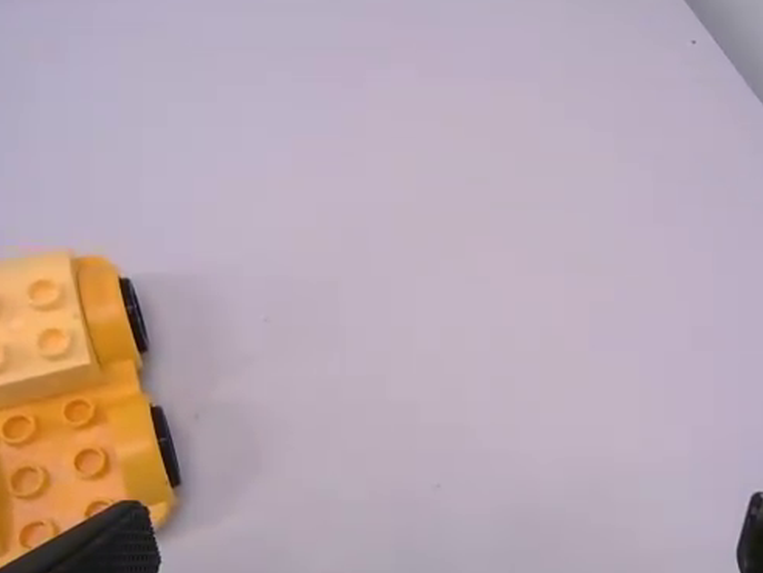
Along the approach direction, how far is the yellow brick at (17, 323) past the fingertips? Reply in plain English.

Looking down the gripper's axis, the fingertips are behind the yellow brick at (17, 323) by 8.3 centimeters.

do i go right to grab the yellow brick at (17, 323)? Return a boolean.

false

